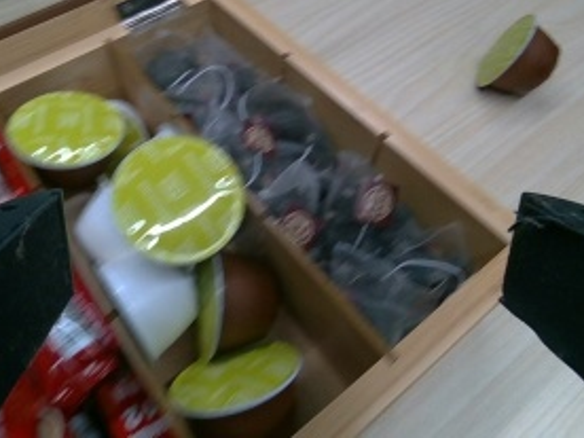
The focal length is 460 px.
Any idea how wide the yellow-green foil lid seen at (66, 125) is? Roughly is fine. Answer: 53 mm.
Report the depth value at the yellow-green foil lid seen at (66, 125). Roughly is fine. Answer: 222 mm.
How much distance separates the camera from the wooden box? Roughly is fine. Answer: 246 mm.
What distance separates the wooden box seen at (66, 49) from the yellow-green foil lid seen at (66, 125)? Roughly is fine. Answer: 52 mm.
